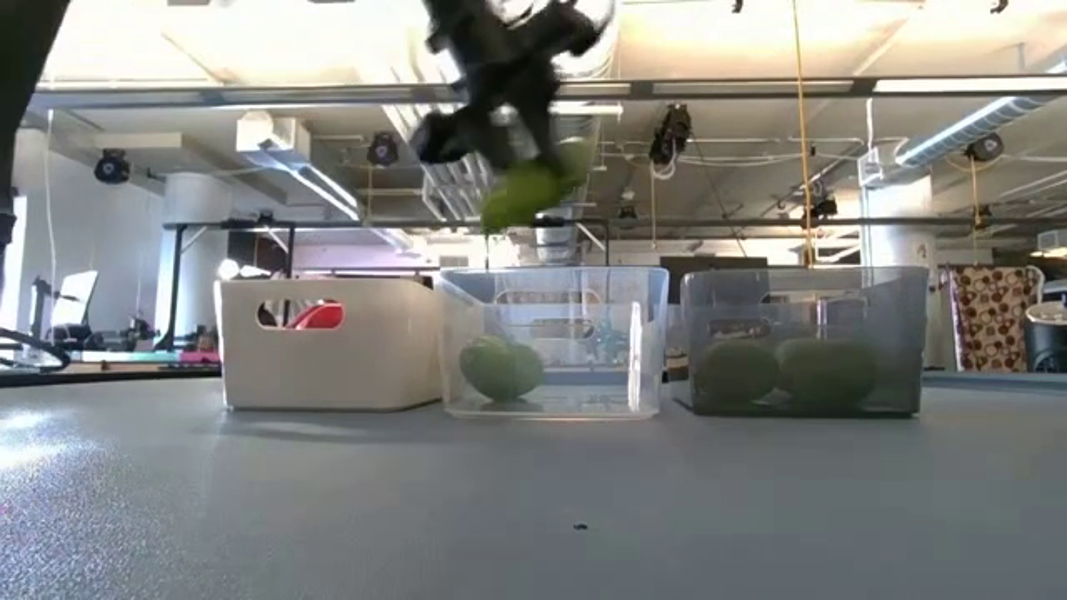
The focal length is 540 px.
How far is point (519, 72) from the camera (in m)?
0.42
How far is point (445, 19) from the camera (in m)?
0.42
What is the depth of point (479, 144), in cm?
44.5
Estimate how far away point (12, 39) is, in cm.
38.7
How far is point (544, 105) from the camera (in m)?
0.44
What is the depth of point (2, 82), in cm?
38.9
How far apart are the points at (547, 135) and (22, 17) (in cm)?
38.8
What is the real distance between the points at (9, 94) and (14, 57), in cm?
2.6
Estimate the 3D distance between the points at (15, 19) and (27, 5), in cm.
1.4
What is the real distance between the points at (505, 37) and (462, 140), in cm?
9.7
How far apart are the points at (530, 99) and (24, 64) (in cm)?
37.6
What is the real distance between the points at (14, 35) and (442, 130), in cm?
30.8
